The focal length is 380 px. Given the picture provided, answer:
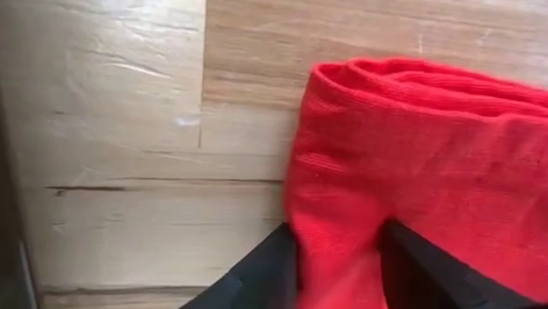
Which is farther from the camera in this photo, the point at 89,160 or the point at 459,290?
the point at 89,160

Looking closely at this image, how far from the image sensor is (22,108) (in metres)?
0.088

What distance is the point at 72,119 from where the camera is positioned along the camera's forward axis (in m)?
0.091

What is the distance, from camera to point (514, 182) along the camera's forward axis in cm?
9.7

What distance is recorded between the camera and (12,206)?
9.3cm

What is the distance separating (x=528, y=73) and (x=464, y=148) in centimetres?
2.7

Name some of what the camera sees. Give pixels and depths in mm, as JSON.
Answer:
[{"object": "red napkin", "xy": [468, 182], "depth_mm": 96}]

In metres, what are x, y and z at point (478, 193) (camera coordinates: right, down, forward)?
(0.056, 0.011, 0.098)

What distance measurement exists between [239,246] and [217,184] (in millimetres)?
22

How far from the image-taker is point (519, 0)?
86 millimetres

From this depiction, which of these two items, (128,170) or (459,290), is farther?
(128,170)

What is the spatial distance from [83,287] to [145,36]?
73mm

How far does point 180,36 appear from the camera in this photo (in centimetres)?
8.7

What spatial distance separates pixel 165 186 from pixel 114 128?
1.9cm

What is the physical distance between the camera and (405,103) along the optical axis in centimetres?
8.7

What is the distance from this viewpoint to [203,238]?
11.0 cm

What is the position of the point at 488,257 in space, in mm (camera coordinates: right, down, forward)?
(64, 31, 107)
